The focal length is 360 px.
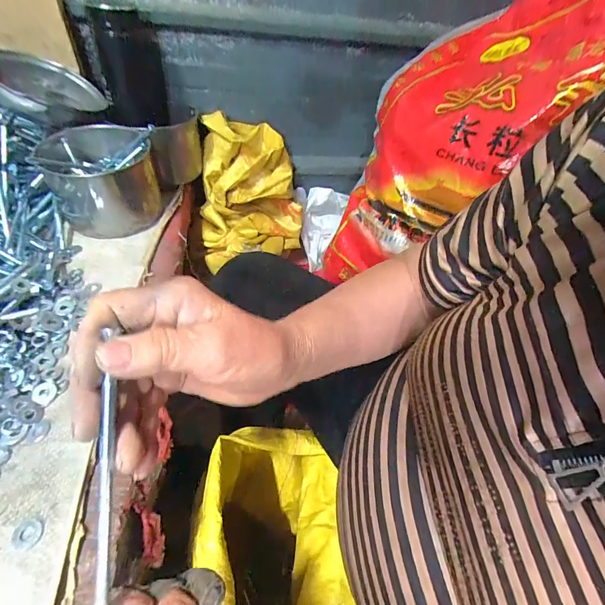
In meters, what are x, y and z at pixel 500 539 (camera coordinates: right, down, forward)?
(0.097, 0.116, 0.175)

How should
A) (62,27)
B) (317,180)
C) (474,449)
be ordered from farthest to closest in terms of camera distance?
(317,180) > (62,27) > (474,449)

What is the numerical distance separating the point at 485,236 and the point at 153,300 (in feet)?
0.74

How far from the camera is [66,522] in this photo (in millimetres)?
259

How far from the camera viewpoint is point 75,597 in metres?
0.23

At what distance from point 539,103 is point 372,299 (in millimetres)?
295

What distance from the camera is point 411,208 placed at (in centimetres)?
49.8

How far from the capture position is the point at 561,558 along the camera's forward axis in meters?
0.16

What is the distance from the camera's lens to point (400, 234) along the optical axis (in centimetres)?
51.6

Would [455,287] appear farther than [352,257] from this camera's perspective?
No

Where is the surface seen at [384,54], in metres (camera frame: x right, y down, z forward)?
(0.120, -0.365, 0.527)

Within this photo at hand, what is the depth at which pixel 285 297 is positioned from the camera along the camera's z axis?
0.52 metres

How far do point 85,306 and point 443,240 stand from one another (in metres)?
0.37

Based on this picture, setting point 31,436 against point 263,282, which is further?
point 263,282

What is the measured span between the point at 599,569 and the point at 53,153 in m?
0.60

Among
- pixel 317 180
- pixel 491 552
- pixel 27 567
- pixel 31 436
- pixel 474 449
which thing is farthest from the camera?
pixel 317 180

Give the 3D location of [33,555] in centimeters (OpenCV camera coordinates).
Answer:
(-18.4, 17.3, 24.4)

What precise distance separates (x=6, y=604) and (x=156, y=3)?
628mm

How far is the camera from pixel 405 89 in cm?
52.0

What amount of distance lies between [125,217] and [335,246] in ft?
1.07

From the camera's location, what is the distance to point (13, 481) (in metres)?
0.27

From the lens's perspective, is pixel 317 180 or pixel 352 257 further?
pixel 317 180

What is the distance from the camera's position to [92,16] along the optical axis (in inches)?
17.08
